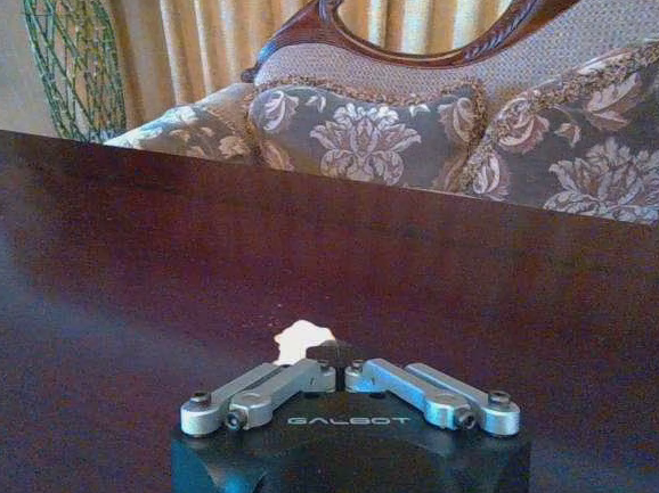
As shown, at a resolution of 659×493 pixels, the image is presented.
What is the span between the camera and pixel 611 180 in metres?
1.087

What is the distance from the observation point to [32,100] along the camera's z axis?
7.749 feet

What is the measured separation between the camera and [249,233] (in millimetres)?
318

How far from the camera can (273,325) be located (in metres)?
0.239

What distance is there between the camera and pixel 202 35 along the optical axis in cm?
212.8

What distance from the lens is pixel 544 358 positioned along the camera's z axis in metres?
0.220

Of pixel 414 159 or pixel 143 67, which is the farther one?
pixel 143 67

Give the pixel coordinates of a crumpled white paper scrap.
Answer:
(299,341)

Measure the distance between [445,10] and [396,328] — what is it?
190.2 centimetres

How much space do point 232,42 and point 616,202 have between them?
5.931 ft

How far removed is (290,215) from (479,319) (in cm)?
16.0

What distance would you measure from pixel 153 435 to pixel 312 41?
1493 millimetres

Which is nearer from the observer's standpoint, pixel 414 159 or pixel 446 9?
pixel 414 159

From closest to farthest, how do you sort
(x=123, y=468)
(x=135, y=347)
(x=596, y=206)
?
(x=123, y=468) → (x=135, y=347) → (x=596, y=206)

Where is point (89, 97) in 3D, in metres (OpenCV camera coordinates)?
(-1.051, -0.656, 1.908)

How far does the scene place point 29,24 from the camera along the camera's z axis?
62.50 inches

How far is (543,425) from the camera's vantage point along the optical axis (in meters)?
0.188

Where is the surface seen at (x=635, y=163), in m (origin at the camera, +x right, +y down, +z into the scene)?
(0.715, -0.195, 1.064)
